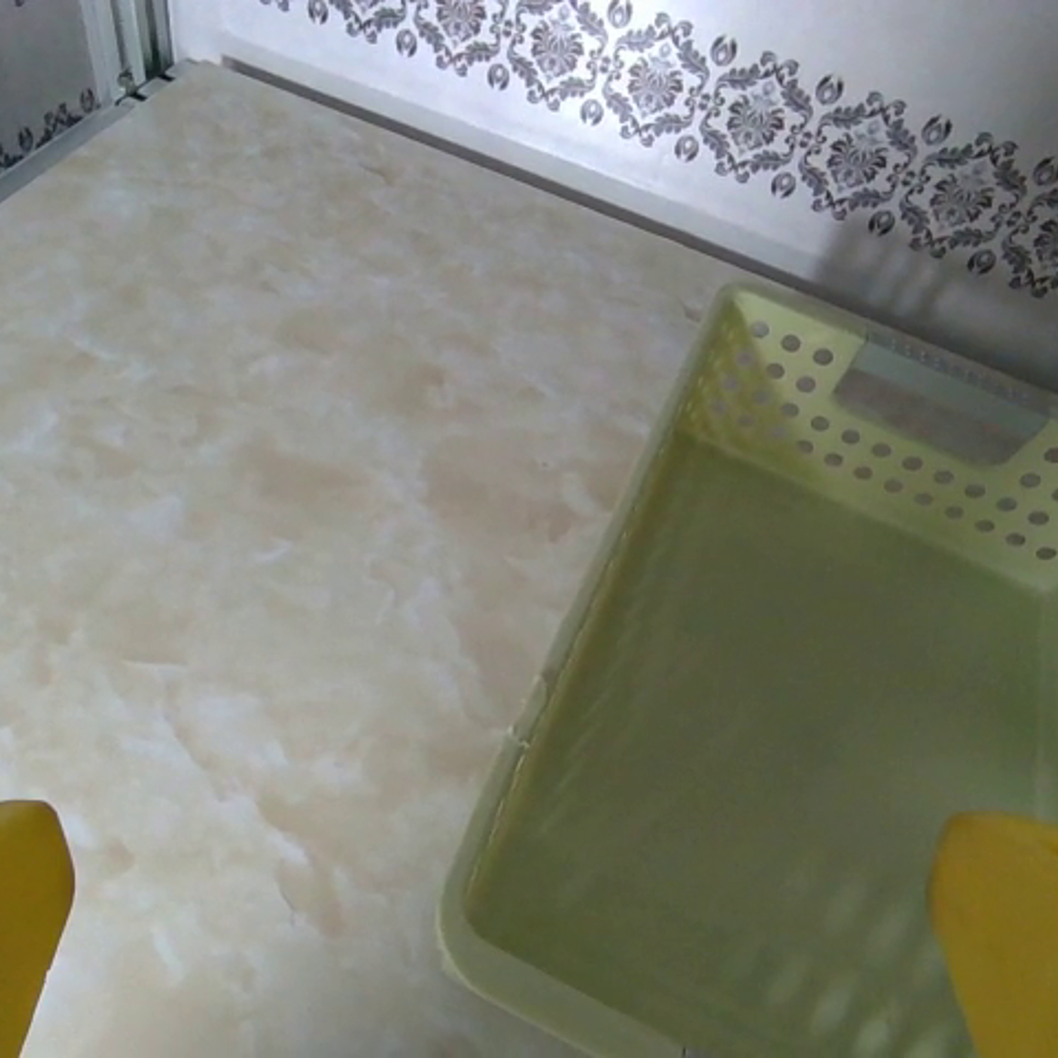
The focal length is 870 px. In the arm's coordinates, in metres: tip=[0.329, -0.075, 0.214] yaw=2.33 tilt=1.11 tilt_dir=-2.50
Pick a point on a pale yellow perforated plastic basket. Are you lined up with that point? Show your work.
Pale yellow perforated plastic basket: at (891, 600)
Spot straight below the gripper: (349, 1052)
Gap right in the image: about 0.220 m
Gap up in the image: about 0.178 m
Image right, in the arm's axes = (cos(yaw), sin(yaw)) = (cos(2.33), sin(2.33)) = (-0.688, 0.725)
Image up, in the arm's axes = (-sin(yaw), cos(yaw)) = (-0.725, -0.688)
Move = gap right * image right + gap up * image up = 0.220 * (-0.688, 0.725) + 0.178 * (-0.725, -0.688) = (-0.280, 0.037) m
Goal = tip + move = (0.329, -0.075) + (-0.280, 0.037) = (0.049, -0.038) m
Distance to move = sqrt((-0.280)^2 + 0.037^2) = 0.282 m
Lined up (within 0.02 m)? 0.282 >= 0.02, so no
